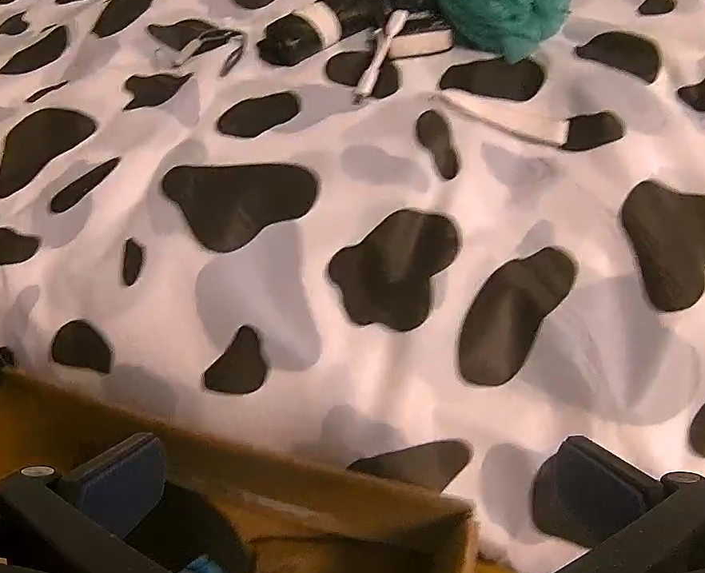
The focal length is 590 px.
[request] What depth does the camera see the spot at pixel (x=284, y=295) at, in centimeters?
[reply] ~32.3 centimeters
[request] how much further back is the spot at pixel (x=303, y=545) compared to the spot at pixel (x=381, y=442)
Use centimeters.
[reply] ~6.5 centimeters
[request] Guess how far the spot at pixel (x=467, y=100) is from the lens. Use centimeters.
[reply] ~39.9 centimeters
[request] Quick one: the spot at pixel (x=385, y=556) nearer the lens than the spot at pixel (x=666, y=296)?
[reply] No
[request] What is the distance between the camera and the spot at pixel (x=85, y=273), in centimeters?
[reply] ~34.7 centimeters
[request] What distance is there between the spot at pixel (x=666, y=296) and the spot at pixel (x=467, y=100), in centimeters?
[reply] ~19.7 centimeters
[request] Could you tell me how far apart the spot at pixel (x=381, y=442) and the spot at pixel (x=284, y=295) really are, in centimeters?
[reply] ~9.4 centimeters
